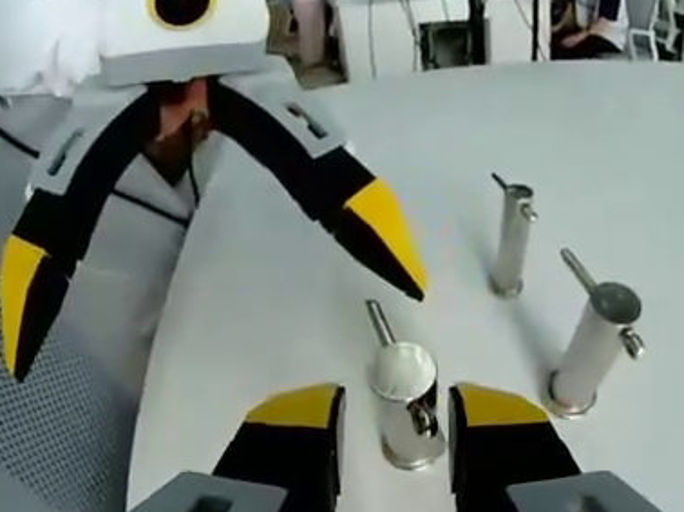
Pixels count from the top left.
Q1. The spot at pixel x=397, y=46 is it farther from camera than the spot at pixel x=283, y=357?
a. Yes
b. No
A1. a. Yes

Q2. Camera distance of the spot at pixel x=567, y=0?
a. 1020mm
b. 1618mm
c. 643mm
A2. b. 1618mm

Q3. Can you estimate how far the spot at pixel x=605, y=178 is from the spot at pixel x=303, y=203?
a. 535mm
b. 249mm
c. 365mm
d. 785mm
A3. b. 249mm

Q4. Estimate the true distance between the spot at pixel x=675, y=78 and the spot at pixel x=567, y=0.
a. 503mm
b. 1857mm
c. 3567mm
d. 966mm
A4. b. 1857mm

